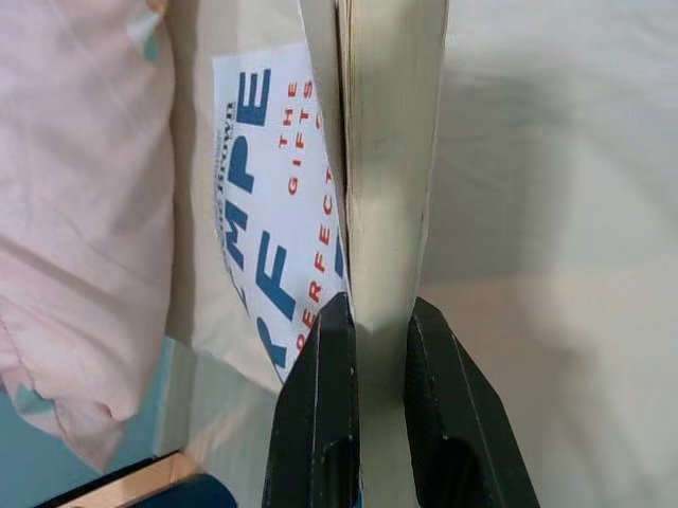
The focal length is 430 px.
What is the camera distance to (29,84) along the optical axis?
24.1cm

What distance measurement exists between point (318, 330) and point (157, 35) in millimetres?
304

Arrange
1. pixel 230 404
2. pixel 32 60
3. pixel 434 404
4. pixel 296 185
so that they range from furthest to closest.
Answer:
1. pixel 230 404
2. pixel 32 60
3. pixel 296 185
4. pixel 434 404

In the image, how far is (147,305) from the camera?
1.050ft

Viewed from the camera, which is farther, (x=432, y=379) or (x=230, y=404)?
(x=230, y=404)

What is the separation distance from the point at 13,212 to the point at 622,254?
12.29 inches

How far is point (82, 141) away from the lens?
0.267 metres

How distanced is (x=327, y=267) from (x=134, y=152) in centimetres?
22.5

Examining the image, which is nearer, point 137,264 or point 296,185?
point 296,185

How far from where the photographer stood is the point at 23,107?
9.48 inches

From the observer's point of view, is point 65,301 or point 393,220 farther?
point 65,301

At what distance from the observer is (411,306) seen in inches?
3.39

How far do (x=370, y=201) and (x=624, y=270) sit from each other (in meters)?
0.141

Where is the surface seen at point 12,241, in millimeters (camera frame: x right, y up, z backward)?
(-190, 4, -248)

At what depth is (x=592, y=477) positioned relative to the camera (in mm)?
175

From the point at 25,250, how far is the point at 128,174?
0.265 ft

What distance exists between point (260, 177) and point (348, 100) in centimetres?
11.8

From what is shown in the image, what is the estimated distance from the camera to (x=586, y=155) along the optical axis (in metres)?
0.173

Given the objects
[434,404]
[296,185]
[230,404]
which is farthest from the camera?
[230,404]

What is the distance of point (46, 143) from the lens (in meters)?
0.251

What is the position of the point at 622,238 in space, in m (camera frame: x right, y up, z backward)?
(0.114, 0.004, -0.168)

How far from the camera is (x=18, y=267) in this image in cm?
25.2

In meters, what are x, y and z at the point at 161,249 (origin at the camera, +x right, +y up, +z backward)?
(-0.133, -0.001, -0.324)
